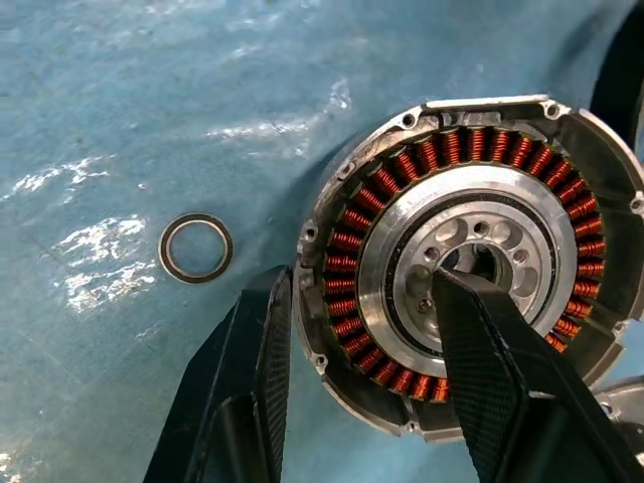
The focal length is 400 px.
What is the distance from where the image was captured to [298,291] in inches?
4.12

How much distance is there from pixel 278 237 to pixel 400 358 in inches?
1.94

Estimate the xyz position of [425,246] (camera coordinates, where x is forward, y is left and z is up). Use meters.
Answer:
(0.102, -0.027, 0.000)

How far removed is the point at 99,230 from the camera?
0.11m

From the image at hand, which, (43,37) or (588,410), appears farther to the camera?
(43,37)

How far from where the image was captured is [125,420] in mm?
116

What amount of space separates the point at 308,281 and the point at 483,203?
0.05 metres

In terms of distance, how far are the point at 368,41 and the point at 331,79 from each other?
0.058 feet

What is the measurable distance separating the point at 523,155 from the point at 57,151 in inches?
4.74

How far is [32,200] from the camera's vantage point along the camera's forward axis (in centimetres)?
10.2

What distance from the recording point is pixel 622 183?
0.333 ft

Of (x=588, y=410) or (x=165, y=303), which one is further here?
(x=165, y=303)

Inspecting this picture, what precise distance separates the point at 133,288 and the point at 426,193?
3.32 inches

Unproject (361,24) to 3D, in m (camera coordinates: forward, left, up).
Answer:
(0.122, -0.013, 0.068)

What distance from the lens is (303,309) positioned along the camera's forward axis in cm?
10.6

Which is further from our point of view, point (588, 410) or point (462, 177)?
point (462, 177)

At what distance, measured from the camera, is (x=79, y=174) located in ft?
0.34

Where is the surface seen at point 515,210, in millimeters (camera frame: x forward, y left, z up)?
(103, -51, 9)

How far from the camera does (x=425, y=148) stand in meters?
0.10

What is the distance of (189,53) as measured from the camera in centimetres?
10.9

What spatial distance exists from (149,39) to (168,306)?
0.07m
